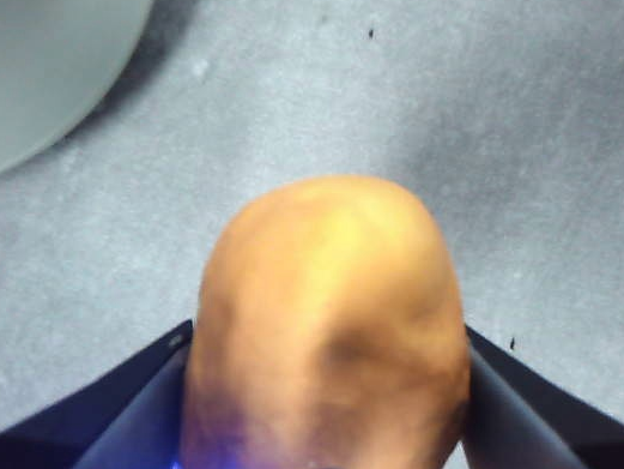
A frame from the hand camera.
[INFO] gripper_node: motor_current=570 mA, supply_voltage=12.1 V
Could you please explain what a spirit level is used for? A spirit level is used to check whether a surface is perfectly horizontal or vertical.
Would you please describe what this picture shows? A blurry, rounded object is seen close up between two dark gripper fingers, over a speckled surface with part of a curved, pale item in the top left corner.
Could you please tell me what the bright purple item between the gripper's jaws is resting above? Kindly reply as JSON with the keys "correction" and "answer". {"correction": "The item between the jaws is orange-brown, not bright purple.", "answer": "It is above a grey surface."}
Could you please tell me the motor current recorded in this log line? The recorded motor current is 570 mA.
Work out which of the potato @ (x=331, y=328) and the point @ (x=25, y=52) is closer to the camera. Reply in plain English. Between the potato @ (x=331, y=328) and the point @ (x=25, y=52), the one closer to the camera is the potato.
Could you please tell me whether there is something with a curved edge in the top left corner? Yes, there is.
Who's closer to the camera, point (x=240, y=181) or point (x=264, y=440)? Reply in plain English. Between point (x=240, y=181) and point (x=264, y=440), the lens is nearest to point (x=264, y=440).
